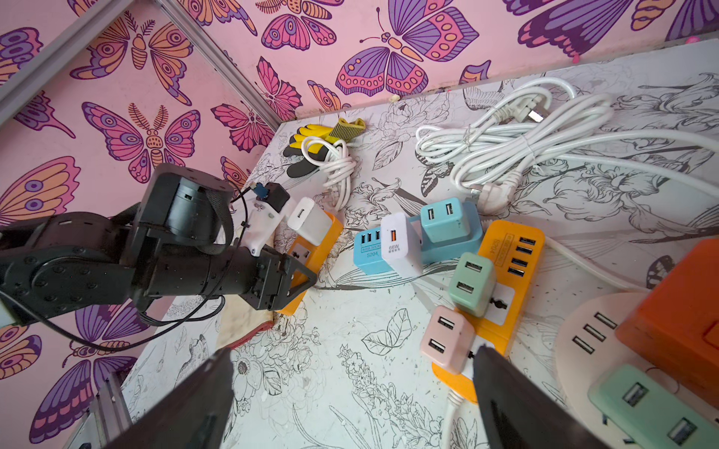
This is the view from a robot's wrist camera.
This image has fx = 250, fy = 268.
The white plug near (x=308, y=220) is positioned to the gripper's left.
The orange power strip near (x=513, y=242) is located 21.9 centimeters from the end effector's fingertips.
Counting only the direction the gripper points, the white plug near (x=308, y=220) is ahead of the jaw tips by 25.3 centimeters.
